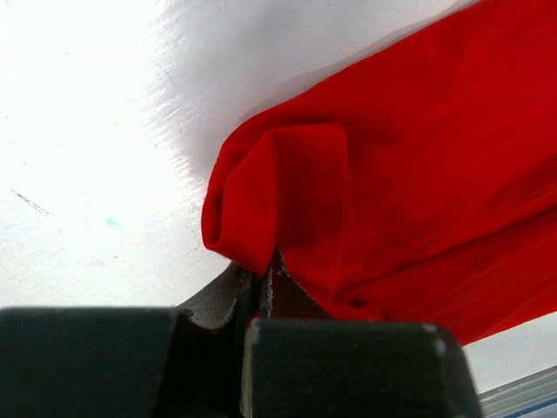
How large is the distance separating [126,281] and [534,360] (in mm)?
358

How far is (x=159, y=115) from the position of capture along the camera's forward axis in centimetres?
13.5

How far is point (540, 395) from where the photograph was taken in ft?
1.163

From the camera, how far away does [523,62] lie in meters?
0.137

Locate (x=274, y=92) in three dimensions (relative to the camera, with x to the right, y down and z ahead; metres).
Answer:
(-0.001, -0.048, 0.136)

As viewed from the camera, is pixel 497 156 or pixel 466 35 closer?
pixel 466 35

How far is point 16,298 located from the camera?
0.590 ft

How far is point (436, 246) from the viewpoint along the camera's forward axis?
190 millimetres

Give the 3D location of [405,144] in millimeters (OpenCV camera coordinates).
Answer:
(57, -30, 151)

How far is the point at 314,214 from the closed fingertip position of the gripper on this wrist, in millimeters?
29

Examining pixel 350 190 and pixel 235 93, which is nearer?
pixel 235 93

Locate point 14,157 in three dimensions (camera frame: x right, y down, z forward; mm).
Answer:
(-106, -22, 136)

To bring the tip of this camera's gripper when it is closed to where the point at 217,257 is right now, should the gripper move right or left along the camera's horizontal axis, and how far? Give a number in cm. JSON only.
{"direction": "left", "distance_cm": 2.6}

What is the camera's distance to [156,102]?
0.132 metres

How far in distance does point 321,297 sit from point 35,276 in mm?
149

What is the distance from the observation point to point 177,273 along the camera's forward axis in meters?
0.186

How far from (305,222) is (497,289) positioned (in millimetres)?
150

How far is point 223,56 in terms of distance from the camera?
12.6 cm

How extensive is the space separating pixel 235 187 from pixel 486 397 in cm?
37.1

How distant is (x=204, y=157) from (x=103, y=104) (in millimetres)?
44

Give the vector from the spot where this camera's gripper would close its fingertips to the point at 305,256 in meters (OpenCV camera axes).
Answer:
(0.020, 0.004, 0.017)

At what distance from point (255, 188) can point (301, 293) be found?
2.13 inches

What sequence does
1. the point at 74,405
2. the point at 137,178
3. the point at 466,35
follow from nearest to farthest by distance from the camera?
the point at 74,405 → the point at 466,35 → the point at 137,178

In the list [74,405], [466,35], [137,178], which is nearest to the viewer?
[74,405]

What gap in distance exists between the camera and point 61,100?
0.415ft

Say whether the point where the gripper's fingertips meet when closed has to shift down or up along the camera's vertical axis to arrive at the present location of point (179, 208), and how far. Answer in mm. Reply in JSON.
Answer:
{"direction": "up", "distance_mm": 19}

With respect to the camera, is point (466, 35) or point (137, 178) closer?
point (466, 35)
